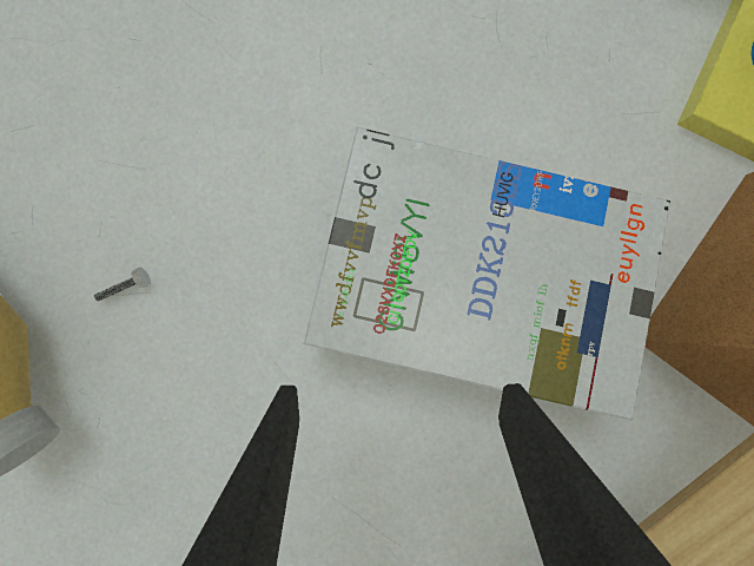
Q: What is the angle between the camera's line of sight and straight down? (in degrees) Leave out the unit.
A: 5
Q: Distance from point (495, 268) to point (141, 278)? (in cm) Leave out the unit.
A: 16.5
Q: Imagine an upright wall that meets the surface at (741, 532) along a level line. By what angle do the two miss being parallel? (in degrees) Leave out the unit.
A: 67
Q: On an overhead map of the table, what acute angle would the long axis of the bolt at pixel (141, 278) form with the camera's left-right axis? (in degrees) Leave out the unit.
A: 25
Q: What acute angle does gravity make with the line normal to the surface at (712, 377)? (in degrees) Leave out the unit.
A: 90
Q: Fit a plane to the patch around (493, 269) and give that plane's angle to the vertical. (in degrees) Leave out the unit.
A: 90
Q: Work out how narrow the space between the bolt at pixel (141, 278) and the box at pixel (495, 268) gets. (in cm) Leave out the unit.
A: 8.6
